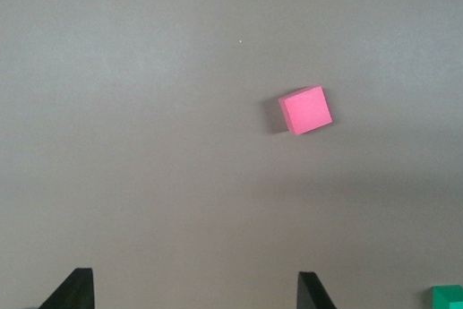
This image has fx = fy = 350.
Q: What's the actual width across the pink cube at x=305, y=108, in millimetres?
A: 66 millimetres
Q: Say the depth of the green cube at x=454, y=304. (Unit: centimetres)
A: 60.0 centimetres
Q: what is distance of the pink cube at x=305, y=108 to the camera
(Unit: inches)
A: 21.0 inches
